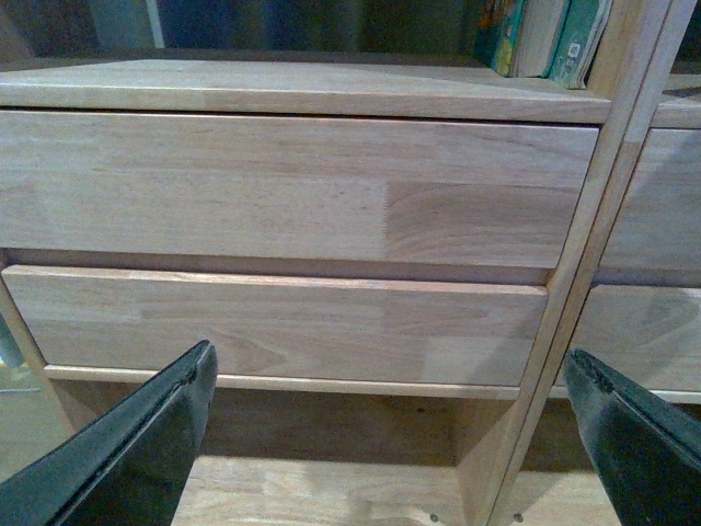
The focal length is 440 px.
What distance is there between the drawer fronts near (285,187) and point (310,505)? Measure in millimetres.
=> Roughly 598 mm.
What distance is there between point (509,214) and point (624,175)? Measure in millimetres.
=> Roughly 97 mm.
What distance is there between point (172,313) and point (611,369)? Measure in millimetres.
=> Roughly 441 mm.
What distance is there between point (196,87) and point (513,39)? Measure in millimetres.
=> Roughly 289 mm.
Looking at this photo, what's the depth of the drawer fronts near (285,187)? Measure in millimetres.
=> Roughly 378 mm.
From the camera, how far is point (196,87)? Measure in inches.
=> Roughly 13.7 in.
